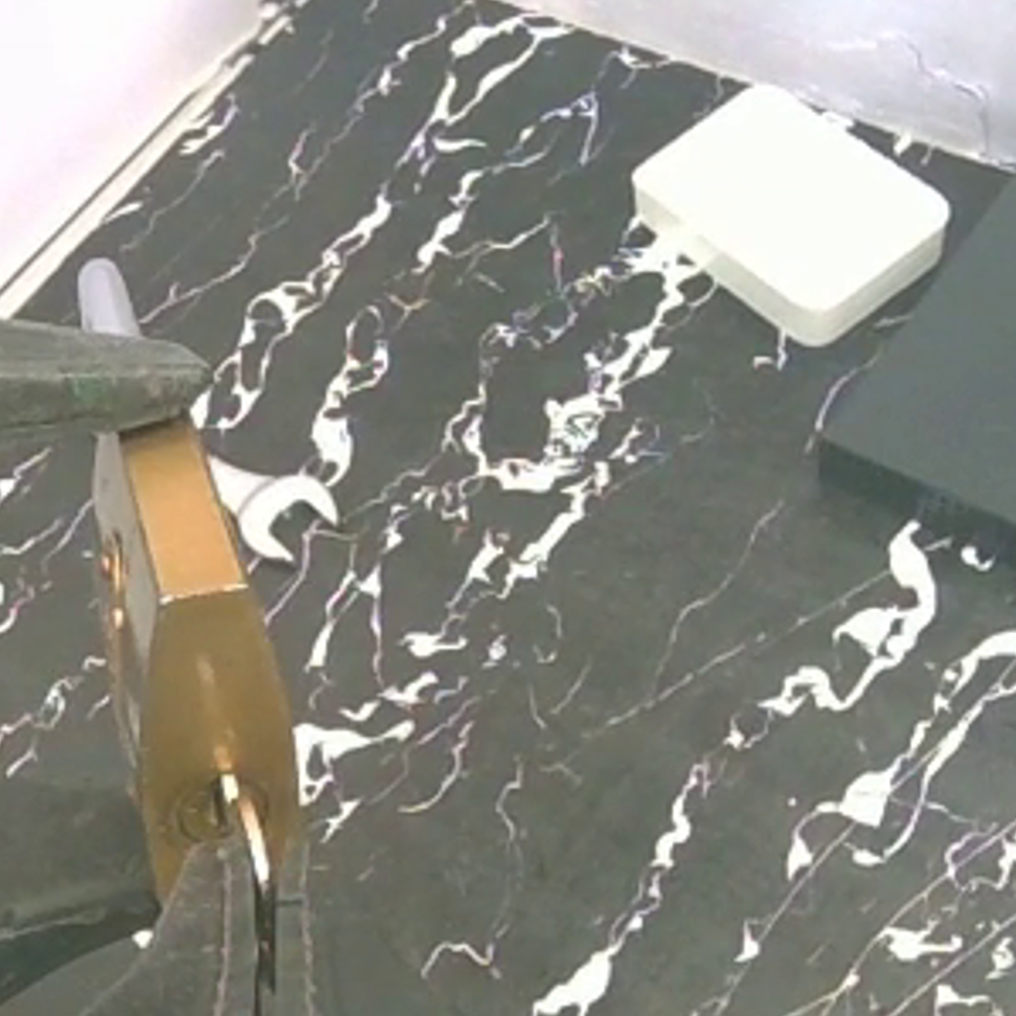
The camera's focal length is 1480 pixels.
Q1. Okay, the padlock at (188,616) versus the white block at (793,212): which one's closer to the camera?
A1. The padlock is closer.

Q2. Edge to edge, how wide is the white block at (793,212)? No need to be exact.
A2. Something like 3 in.

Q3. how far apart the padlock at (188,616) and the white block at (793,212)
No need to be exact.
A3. Approximately 19 in.

